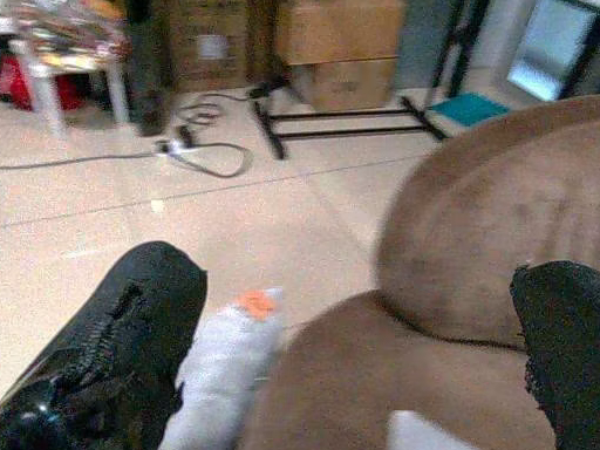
depth from camera for the point at (565, 163)
I need it in centimeters. A rough figure will do. Don't use digits.
=> Fifty-one centimetres
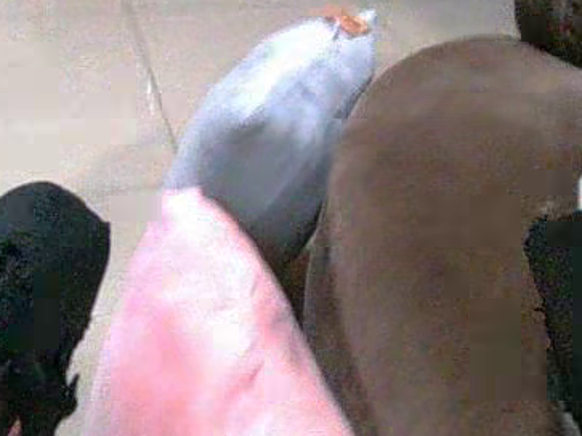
depth from camera for the point at (491, 76)
I need it in centimeters. A rough figure will do. Don't use digits.
=> Fifty-four centimetres
